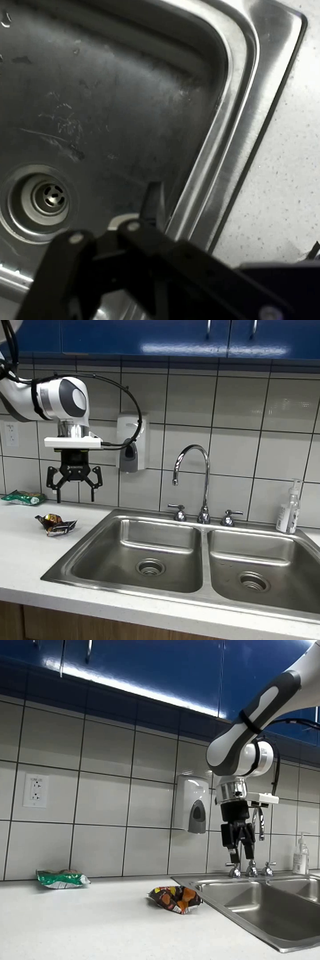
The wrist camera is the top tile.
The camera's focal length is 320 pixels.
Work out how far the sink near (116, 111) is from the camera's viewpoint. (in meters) Approximately 0.444 meters
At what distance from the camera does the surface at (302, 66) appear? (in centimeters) Approximately 29.1 centimeters
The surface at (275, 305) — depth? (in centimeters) Approximately 6.9 centimeters
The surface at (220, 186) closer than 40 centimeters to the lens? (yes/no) Yes
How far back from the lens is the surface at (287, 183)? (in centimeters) Approximately 30.5 centimeters
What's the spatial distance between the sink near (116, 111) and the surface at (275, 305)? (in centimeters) Approximately 39.7 centimeters
